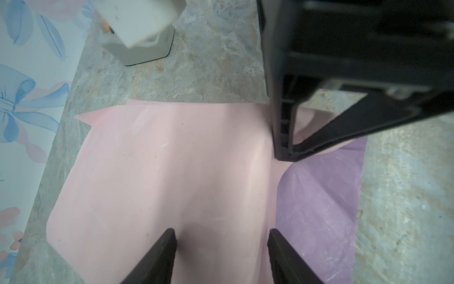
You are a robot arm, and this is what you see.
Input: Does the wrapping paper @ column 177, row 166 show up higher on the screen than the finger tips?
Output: Yes.
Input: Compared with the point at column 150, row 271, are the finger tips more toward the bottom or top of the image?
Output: Top.
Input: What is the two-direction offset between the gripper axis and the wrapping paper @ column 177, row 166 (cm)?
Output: 3.5 centimeters left / 2.0 centimeters up.
